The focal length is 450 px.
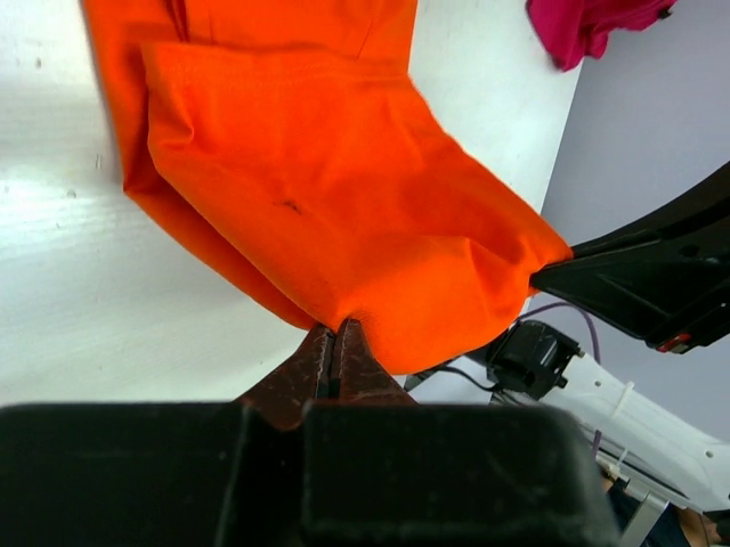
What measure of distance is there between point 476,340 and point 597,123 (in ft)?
2.059

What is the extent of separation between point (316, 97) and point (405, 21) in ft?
0.343

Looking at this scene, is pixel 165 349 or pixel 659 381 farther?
pixel 659 381

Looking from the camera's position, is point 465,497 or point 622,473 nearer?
point 465,497

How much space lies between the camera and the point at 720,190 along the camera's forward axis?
0.767ft

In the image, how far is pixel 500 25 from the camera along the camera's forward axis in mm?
429

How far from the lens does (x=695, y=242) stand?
23.1 cm

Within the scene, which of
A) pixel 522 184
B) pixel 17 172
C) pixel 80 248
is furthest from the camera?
pixel 522 184

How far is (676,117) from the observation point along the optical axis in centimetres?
62.1

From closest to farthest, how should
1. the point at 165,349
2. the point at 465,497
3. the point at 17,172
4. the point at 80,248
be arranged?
the point at 465,497 < the point at 17,172 < the point at 80,248 < the point at 165,349

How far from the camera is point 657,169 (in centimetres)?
65.2

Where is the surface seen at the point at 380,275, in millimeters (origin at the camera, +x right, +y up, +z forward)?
(9, 1, 166)

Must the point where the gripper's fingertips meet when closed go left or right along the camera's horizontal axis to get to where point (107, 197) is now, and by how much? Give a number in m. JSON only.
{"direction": "left", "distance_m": 0.118}

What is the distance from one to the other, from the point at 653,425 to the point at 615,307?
30.1cm

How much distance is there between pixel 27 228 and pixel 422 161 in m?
0.222

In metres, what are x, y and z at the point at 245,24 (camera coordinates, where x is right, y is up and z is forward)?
(-0.058, 0.134, 0.235)

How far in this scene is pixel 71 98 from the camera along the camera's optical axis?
194mm

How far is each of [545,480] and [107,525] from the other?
30 mm

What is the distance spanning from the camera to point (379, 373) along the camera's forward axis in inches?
3.76

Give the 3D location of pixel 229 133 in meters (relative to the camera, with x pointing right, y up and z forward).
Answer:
(-0.066, 0.076, 0.234)

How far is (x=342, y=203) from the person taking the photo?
0.249 m

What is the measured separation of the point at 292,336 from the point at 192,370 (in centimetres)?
8.9

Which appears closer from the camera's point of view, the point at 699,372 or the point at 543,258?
the point at 543,258

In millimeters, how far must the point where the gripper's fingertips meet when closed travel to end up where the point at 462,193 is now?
140

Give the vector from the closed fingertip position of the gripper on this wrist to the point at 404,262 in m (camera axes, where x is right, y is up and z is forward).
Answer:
(0.024, 0.023, 0.025)

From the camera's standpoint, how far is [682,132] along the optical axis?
0.622 meters

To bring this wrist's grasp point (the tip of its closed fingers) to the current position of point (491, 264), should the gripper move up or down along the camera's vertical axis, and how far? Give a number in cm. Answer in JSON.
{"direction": "up", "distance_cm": 2.3}
